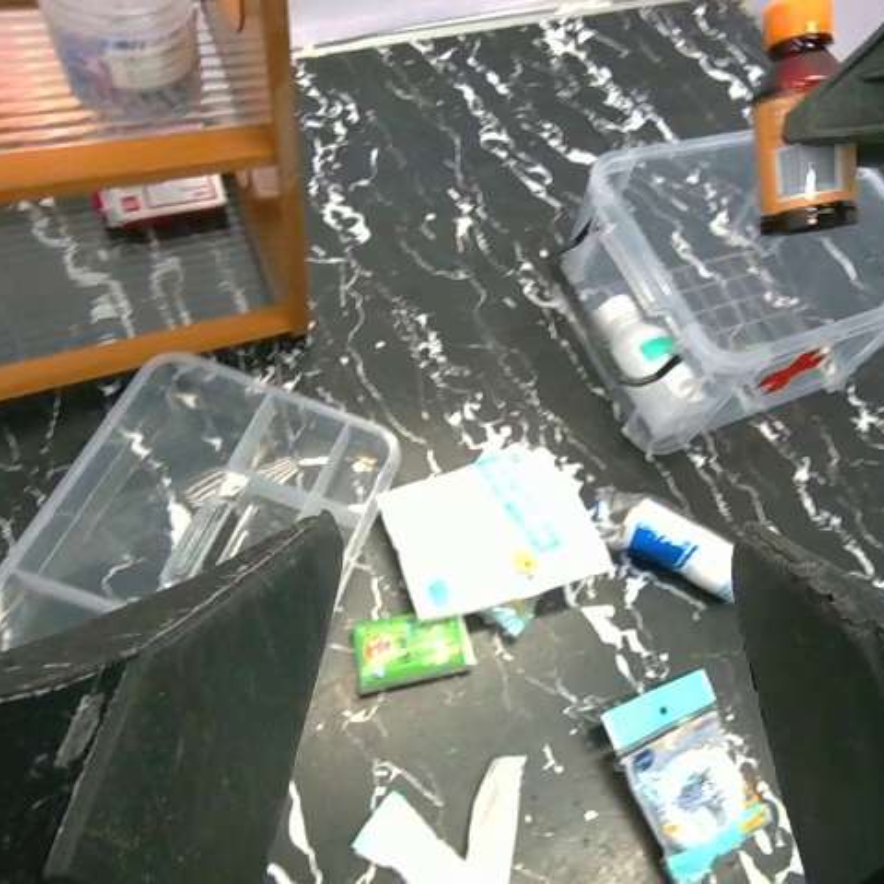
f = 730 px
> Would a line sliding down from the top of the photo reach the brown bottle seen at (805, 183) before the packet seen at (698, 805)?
yes
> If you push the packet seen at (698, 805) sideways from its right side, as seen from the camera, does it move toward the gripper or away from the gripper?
toward the gripper
